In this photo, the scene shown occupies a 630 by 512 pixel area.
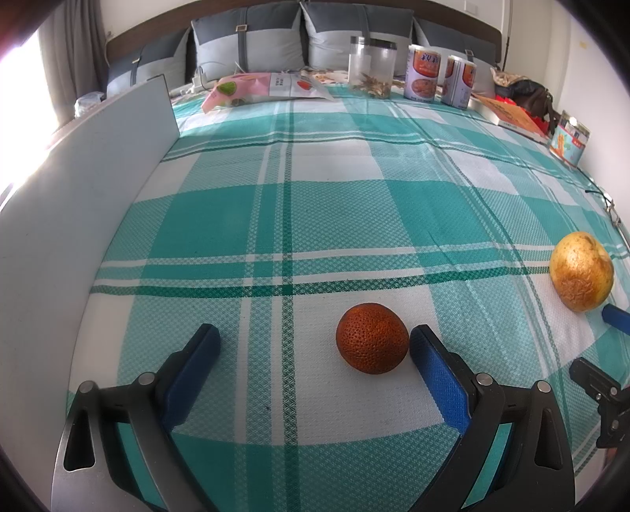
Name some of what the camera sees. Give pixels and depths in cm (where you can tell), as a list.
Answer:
- white board (78, 204)
- teal plaid cloth (315, 220): 15.9 cm
- small dark-orange fruit (372, 343): 9.0 cm

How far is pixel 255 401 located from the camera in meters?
0.093

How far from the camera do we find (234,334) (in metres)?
0.113

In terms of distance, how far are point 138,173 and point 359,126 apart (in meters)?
0.256

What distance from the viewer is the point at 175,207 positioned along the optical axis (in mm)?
173

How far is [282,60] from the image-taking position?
0.840 meters

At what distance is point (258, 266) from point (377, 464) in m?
0.121

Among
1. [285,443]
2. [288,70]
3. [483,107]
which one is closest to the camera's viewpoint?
[285,443]

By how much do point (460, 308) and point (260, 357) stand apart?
10.9 cm

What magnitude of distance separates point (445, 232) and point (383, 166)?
0.281ft

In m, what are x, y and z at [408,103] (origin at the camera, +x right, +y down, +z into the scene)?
(0.173, -0.282, 0.344)

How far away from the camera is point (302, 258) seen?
5.55 inches

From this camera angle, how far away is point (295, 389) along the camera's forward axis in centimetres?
9.7

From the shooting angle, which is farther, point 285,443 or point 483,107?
point 483,107

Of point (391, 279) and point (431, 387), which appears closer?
point (431, 387)

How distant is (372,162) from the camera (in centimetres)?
20.4

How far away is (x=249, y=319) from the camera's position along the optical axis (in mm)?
118

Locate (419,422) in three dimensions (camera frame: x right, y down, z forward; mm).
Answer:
(49, 73, 84)
